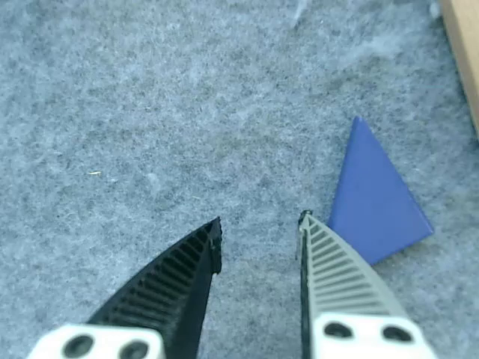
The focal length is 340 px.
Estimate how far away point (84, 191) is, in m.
0.14
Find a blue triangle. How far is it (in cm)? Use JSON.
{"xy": [376, 215], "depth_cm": 11.6}
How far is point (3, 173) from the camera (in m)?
0.15
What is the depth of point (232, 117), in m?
0.13
